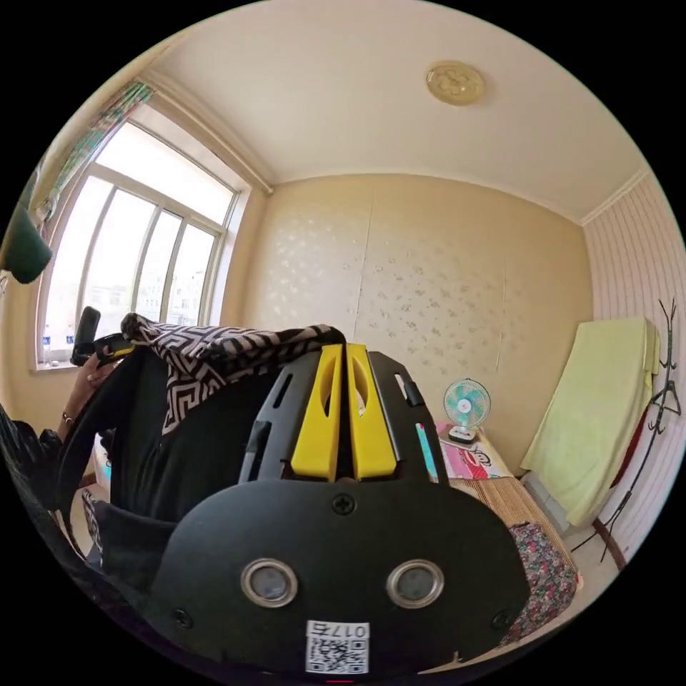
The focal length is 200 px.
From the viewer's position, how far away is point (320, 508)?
0.04 meters

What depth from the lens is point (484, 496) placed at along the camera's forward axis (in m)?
0.69

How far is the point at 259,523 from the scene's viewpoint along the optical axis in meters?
0.04

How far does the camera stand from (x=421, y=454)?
62 millimetres

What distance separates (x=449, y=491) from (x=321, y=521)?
0.04 metres

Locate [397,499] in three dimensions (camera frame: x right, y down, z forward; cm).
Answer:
(1.4, 4.0, 4.5)

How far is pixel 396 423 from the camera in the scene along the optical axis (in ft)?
0.24

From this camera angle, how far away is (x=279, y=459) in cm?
6.0

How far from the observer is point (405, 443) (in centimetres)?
6.6

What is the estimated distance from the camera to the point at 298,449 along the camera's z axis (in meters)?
0.06

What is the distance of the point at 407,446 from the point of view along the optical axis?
0.07 metres

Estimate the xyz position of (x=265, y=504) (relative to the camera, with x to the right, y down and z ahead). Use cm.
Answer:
(-2.1, 4.2, 4.3)

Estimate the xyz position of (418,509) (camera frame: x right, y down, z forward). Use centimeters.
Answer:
(2.0, 4.3, 4.2)
